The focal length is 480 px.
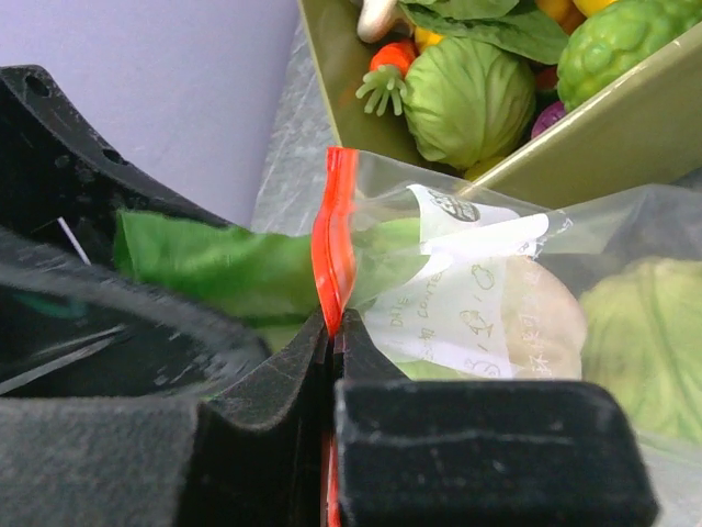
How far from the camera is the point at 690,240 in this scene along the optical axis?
0.976 ft

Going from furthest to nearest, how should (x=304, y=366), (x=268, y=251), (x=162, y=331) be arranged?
(x=268, y=251) > (x=162, y=331) > (x=304, y=366)

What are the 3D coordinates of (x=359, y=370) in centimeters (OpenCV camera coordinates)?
(0.2, 2.1, 9.6)

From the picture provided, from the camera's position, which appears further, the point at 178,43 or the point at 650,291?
the point at 178,43

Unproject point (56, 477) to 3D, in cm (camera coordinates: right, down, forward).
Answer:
(-2.0, 1.4, 3.2)

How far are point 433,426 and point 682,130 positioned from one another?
0.286m

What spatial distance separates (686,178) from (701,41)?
0.171 metres

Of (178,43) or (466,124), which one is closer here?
(466,124)

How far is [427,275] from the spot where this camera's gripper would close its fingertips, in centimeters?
3.8

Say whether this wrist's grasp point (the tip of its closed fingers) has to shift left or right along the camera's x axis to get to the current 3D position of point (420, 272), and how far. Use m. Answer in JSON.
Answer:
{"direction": "right", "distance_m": 0.029}

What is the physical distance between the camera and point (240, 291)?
0.481ft

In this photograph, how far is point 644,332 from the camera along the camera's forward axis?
0.251 meters

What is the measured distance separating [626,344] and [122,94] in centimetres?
61.5

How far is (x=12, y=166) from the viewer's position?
0.150m

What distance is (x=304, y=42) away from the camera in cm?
71.5

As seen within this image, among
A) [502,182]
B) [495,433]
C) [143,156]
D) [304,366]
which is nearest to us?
[495,433]

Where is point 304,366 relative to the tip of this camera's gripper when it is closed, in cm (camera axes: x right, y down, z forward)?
(-0.5, 0.3, -5.0)

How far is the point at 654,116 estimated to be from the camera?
0.739 ft

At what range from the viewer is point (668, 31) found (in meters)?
0.215

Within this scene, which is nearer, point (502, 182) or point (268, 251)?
point (268, 251)

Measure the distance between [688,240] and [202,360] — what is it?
0.309 metres

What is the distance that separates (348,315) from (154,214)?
65 millimetres

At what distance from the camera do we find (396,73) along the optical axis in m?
0.371

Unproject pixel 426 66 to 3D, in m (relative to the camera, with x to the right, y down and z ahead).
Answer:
(0.055, -0.143, 0.344)

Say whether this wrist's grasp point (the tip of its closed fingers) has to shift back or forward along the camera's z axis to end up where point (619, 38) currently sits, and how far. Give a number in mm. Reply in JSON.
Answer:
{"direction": "forward", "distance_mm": 73}

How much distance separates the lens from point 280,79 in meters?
0.756

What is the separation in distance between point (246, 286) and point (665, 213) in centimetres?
28.8
